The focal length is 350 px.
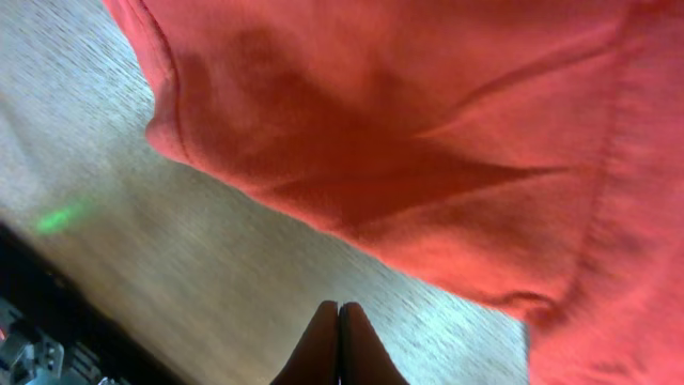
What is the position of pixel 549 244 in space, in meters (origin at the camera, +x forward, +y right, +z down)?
(0.110, 0.067, 0.017)

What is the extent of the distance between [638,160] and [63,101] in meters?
0.237

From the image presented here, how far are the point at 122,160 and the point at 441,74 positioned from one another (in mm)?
160

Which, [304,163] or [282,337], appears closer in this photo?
[304,163]

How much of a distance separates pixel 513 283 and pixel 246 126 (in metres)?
0.112

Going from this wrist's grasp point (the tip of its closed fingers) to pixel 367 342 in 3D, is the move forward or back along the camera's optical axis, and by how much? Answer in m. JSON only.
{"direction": "back", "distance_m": 0.027}

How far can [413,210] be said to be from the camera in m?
0.120

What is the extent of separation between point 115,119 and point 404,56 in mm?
140

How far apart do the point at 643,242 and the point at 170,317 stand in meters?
0.242

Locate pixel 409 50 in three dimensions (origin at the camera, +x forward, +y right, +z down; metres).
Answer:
(0.102, 0.021, -0.042)

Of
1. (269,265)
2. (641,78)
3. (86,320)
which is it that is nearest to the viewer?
(641,78)

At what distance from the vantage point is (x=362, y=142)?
12.0cm

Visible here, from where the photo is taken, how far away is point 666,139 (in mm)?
89

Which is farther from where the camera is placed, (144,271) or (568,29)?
(144,271)

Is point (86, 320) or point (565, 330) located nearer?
point (565, 330)

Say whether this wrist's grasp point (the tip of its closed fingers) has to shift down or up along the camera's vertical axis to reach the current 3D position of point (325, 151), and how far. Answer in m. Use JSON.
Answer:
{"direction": "up", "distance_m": 0.049}

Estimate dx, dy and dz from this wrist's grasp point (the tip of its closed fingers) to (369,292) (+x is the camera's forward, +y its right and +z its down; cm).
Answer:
(5.5, 1.3, 0.9)

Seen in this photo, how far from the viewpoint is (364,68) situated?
0.110m

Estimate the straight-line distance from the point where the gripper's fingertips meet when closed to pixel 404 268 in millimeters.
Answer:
44

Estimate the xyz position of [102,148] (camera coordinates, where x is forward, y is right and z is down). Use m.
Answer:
(0.177, -0.122, -0.022)

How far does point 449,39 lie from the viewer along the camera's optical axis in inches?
3.83

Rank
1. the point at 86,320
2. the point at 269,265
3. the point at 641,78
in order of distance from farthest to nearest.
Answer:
the point at 86,320
the point at 269,265
the point at 641,78

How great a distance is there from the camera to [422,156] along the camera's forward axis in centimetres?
11.4

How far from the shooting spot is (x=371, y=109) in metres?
0.114

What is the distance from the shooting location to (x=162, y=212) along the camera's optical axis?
0.593ft

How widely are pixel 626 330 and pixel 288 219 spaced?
12.6cm

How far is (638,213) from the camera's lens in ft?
0.320
